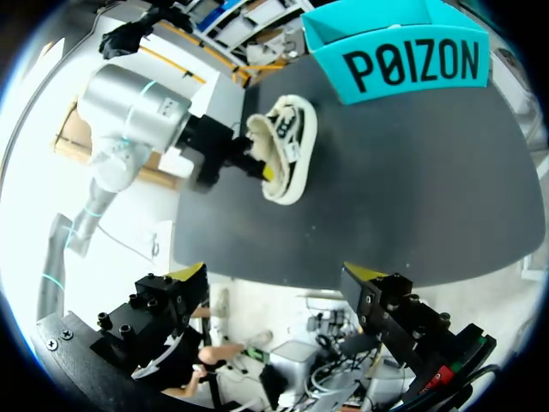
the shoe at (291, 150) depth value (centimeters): 32.9
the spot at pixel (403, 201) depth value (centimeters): 23.7
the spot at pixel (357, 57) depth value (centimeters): 20.9
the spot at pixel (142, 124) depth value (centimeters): 18.1
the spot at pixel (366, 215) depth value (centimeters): 27.2
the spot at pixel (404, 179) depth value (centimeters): 24.1
